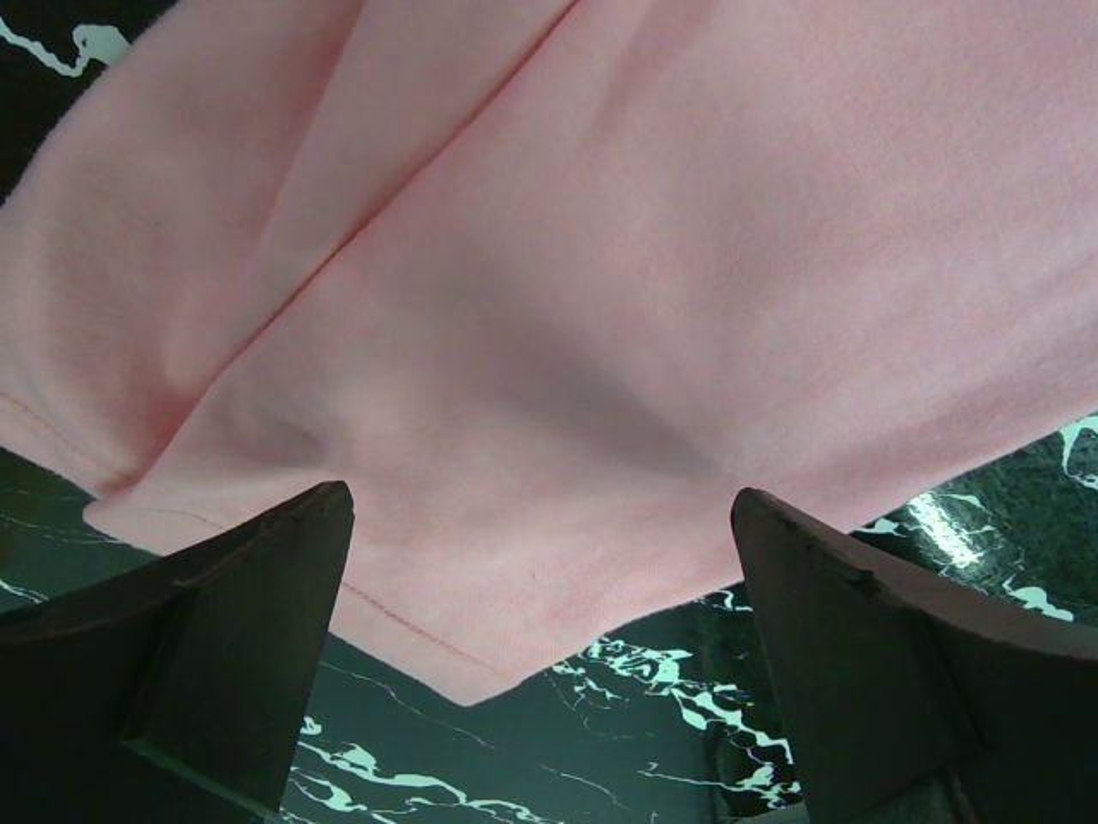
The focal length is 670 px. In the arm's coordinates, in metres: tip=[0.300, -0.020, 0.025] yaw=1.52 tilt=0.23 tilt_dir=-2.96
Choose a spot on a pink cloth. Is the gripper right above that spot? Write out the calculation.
Pink cloth: at (555, 273)
Spot straight below the gripper: (545, 480)
Error right in the picture ≈ 0.001 m
Error up in the picture ≈ 0.051 m
Picture right, in the arm's axes = (cos(yaw), sin(yaw)) = (cos(1.52), sin(1.52)) = (0.051, 0.999)
Picture up, in the arm's axes = (-sin(yaw), cos(yaw)) = (-0.999, 0.051)
Move = error right · picture right + error up · picture up = 0.001 · (0.051, 0.999) + 0.051 · (-0.999, 0.051) = (-0.051, 0.004) m
Target = tip + move = (0.300, -0.020) + (-0.051, 0.004) = (0.249, -0.016) m
Length of the move = √((-0.051)² + 0.004²) = 0.051 m
Lined up (within 0.02 m)? 0.051 ≥ 0.02, so no
